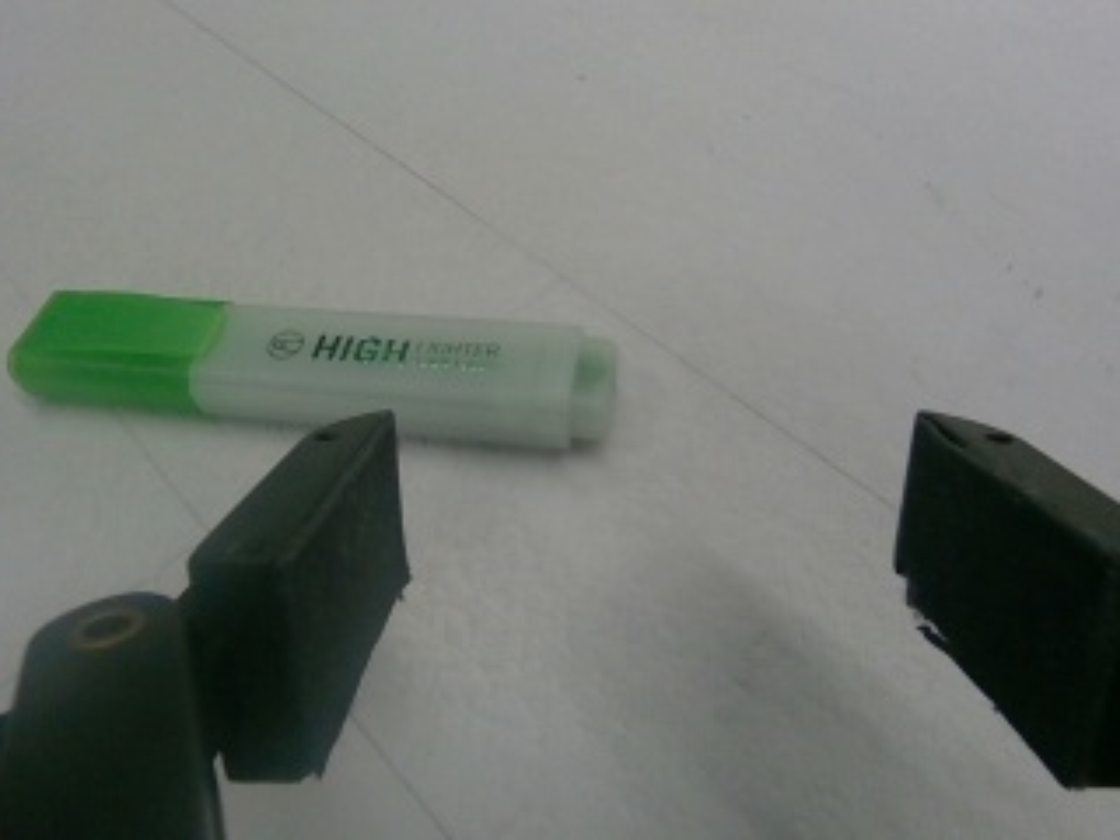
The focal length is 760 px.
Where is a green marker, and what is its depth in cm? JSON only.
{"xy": [316, 372], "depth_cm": 14.8}
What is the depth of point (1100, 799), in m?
0.12
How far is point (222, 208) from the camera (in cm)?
19.8
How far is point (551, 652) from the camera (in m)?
0.13
